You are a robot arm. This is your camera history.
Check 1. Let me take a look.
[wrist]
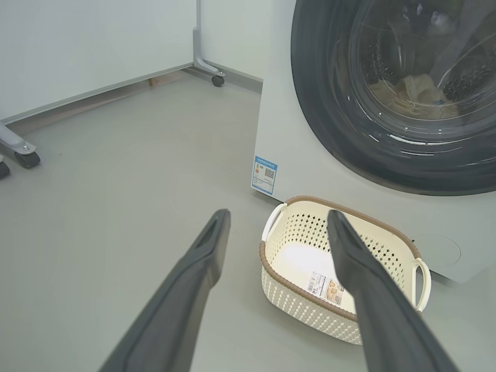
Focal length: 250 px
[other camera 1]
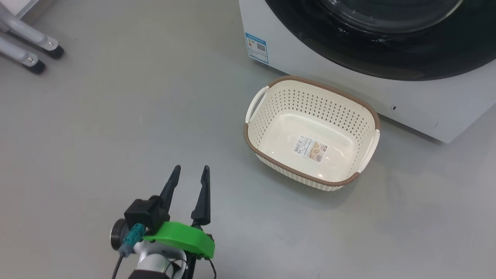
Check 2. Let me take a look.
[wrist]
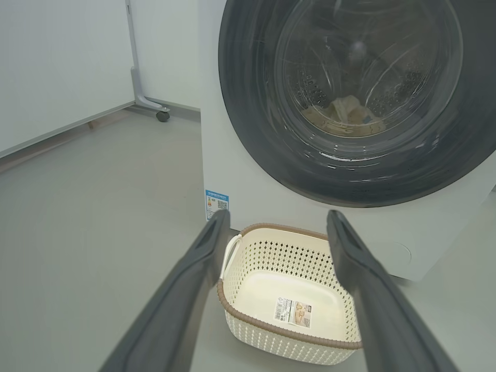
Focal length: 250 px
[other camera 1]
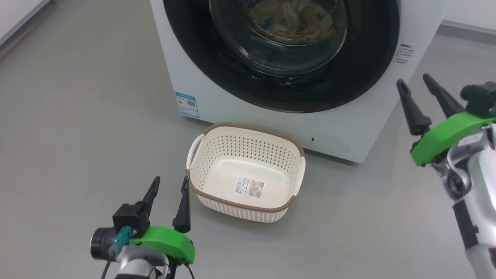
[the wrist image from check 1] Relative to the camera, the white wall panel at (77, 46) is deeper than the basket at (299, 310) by 46.3 cm.
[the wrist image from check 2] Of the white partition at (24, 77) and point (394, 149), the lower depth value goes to point (394, 149).
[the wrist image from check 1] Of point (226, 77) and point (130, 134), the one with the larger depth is point (226, 77).
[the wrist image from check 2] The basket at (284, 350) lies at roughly 43.0 cm from the camera.
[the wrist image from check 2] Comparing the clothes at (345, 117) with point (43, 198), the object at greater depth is point (43, 198).
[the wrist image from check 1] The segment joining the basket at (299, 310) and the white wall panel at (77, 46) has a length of 107.3 cm.
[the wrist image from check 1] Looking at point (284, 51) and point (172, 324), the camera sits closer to point (172, 324).
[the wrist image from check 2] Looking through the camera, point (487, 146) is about 34.1 cm away.
